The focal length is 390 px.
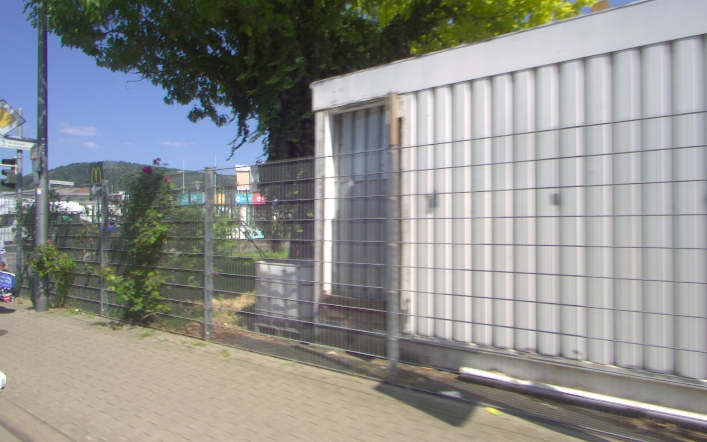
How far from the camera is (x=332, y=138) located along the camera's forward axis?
460 centimetres

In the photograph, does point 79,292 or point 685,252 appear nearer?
point 685,252

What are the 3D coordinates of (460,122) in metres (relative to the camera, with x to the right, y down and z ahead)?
(1.02, -0.90, 3.71)

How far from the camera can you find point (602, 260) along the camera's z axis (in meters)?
3.09

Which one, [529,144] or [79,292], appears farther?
[79,292]

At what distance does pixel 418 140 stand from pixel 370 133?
66 cm

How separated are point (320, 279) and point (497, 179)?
2202mm

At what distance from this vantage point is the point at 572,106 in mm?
3239

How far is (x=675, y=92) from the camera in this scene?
291cm

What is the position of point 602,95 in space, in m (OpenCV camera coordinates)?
(1.99, -0.96, 3.13)

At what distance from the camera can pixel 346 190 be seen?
176 inches

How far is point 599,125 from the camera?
3.13 metres

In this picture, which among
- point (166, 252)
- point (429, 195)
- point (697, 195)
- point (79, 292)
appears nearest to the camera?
point (697, 195)

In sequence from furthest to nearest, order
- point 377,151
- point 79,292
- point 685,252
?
point 79,292, point 377,151, point 685,252

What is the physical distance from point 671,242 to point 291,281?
356 centimetres

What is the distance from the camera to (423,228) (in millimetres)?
3833

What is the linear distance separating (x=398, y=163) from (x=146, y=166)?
12.1 feet

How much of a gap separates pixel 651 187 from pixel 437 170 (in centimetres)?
157

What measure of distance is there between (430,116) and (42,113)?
6.62m

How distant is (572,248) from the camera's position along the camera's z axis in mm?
2787

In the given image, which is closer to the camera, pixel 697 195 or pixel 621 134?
pixel 697 195

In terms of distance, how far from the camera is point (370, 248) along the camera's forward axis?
4.18 m

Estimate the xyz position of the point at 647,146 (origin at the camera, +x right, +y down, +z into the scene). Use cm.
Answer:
(224, -55, 299)
